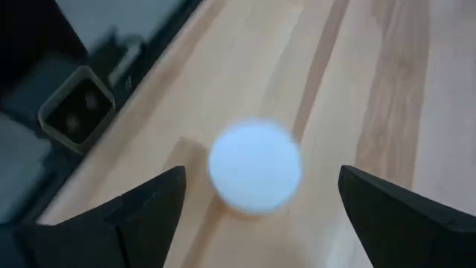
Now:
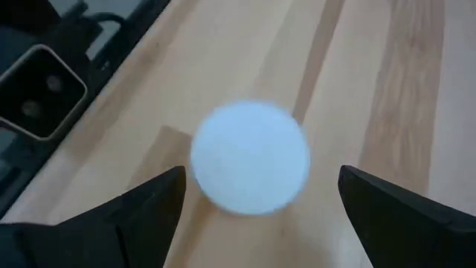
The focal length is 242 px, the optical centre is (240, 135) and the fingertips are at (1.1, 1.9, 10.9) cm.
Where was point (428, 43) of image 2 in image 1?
[415, 66]
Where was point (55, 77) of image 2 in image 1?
[91, 96]
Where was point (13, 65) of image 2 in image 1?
[62, 86]
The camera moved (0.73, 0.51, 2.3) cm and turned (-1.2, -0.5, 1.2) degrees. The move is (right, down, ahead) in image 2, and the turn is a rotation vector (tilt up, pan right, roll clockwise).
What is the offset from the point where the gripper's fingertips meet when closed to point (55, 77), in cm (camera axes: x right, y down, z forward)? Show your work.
In image 1: (91, 96)
Lens distortion: small
With the camera's turn undone = (91, 96) rotated by (1.2, 0.5, -1.2) degrees = (93, 94)
Shift in x = 93 - 55 = 38 px
Pixels from centre = 93 - 240 = -147 px
Depth = (focal length × move right - pixels from centre × move ahead) / shift = (242 × 0.73 - (-147) × 2.3) / 38 = (176.66 - (-338.1)) / 38 = 514.76 / 38 = 13.5 cm
Right of the camera ≈ -10.5 cm
Down from the camera ≈ -3.3 cm
Offset = (right, down, depth) - fingertips = (-10.5, -3.3, 13.5) - (1.1, 1.9, 10.9) = (-11.6, -5.2, 2.6) cm
If I closed now, would that point be between the fingertips? no
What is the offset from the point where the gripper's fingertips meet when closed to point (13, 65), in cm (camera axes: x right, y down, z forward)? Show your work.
In image 1: (62, 86)
Lens distortion: small
With the camera's turn undone = (62, 86) rotated by (1.2, 0.5, -1.2) degrees = (63, 85)
Shift in x = 63 - 13 = 50 px
Pixels from centre = 63 - 240 = -177 px
Depth = (focal length × move right - pixels from centre × move ahead) / shift = (242 × 0.73 - (-177) × 2.3) / 50 = (176.66 - (-407.1)) / 50 = 583.76 / 50 = 11.7 cm
Right of the camera ≈ -11.2 cm
Down from the camera ≈ -3.4 cm
Offset = (right, down, depth) - fingertips = (-11.2, -3.4, 11.7) - (1.1, 1.9, 10.9) = (-12.3, -5.3, 0.8) cm
If I closed now, would that point be between the fingertips? no
